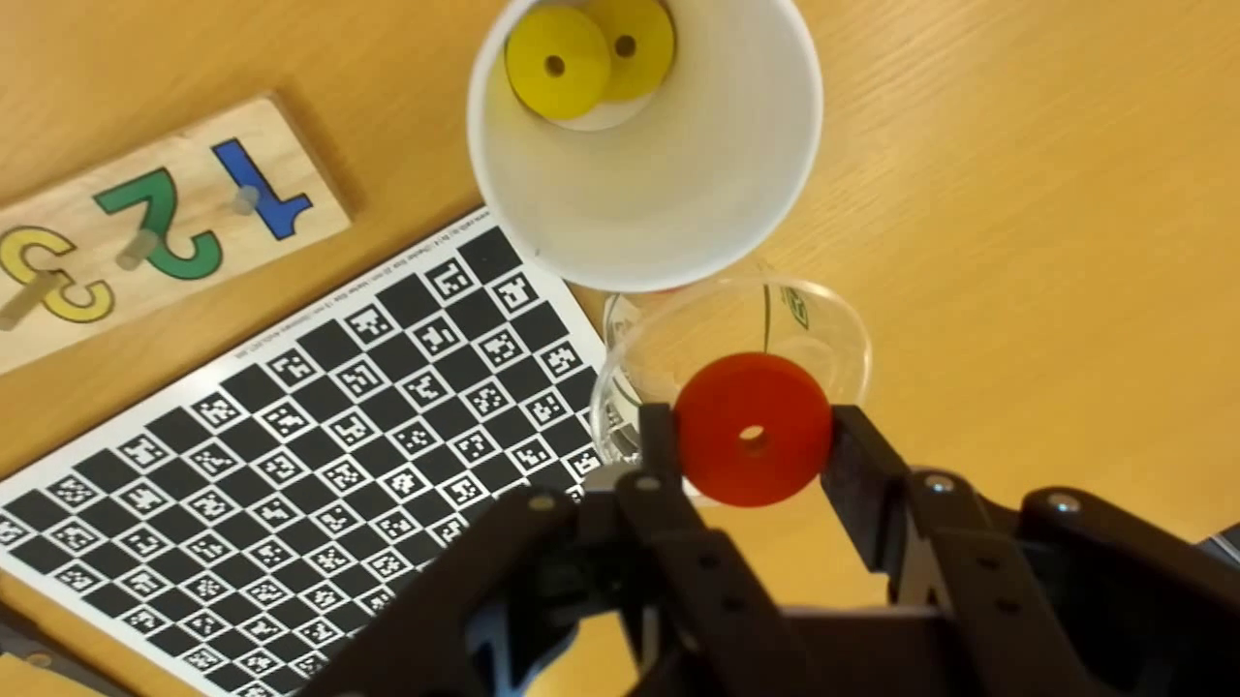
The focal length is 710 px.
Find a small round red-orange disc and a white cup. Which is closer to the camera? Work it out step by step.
Small round red-orange disc: pixel (751, 403), depth ≈ 16.1 cm
White cup: pixel (639, 201), depth ≈ 23.3 cm
Depths: 16.1 < 23.3
Closer: small round red-orange disc
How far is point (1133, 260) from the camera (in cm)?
37.4
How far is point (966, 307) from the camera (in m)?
0.371
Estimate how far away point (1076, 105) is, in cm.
31.6
